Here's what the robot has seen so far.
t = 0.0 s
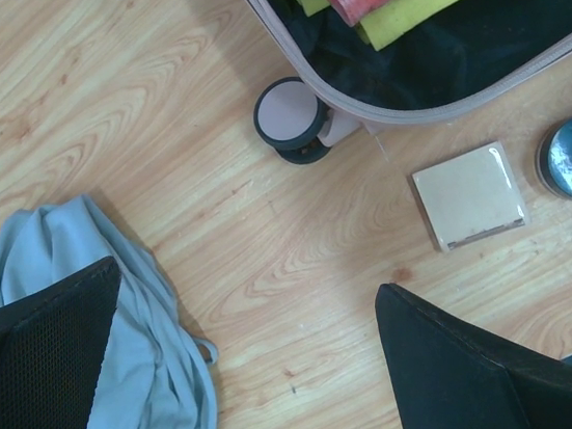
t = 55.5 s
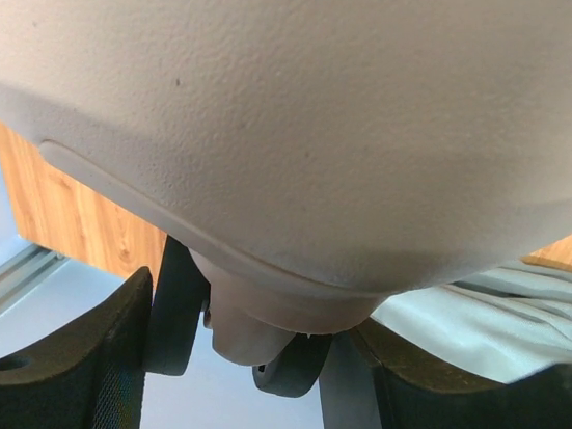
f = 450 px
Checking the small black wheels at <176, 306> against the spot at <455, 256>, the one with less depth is the spot at <455, 256>.
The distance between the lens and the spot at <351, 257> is 2.7 inches.
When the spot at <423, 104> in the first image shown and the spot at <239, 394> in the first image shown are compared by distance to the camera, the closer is the spot at <423, 104> in the first image shown.
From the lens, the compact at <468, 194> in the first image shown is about 14.0 inches away.
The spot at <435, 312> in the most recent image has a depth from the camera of 11.0 inches.
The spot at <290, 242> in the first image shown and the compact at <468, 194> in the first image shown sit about 5.7 inches from each other.
